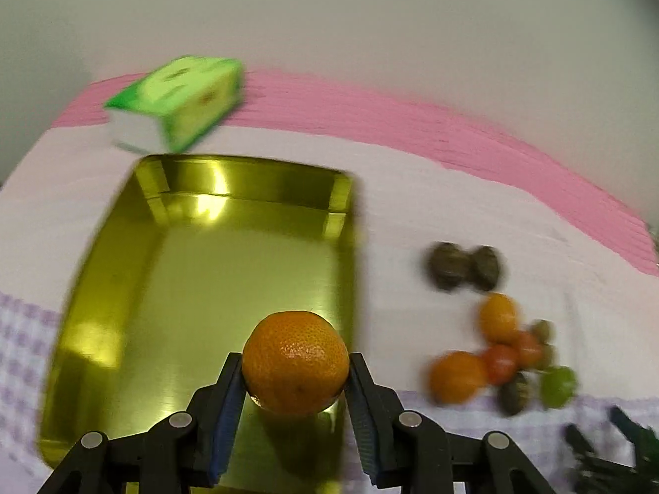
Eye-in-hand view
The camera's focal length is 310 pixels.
Regardless of apparent size in the photo, which is smaller, the green tissue pack or the orange mandarin?
A: the green tissue pack
B: the orange mandarin
=> B
Moving the orange mandarin so it sits at the green tissue pack: farther from the camera, or closer to the camera?
A: farther
B: closer
=> A
In the photo, does the orange mandarin lie right or left of the green tissue pack?
A: left
B: right
=> B
Which way, left or right, should the gold metal tray at (138, 293) be dragged across the image to reach the orange mandarin?
A: left
B: right
=> B
Toward the orange mandarin, does the green tissue pack need to move up or down in the image?
A: down
B: up
=> A
To get to the green tissue pack, what vertical direction in the photo does the gold metal tray at (138, 293) need to move in?
A: down
B: up
=> B
The gold metal tray at (138, 293) is the goal; which way does the orange mandarin move relative to the camera: farther or closer?
A: closer
B: farther
=> B
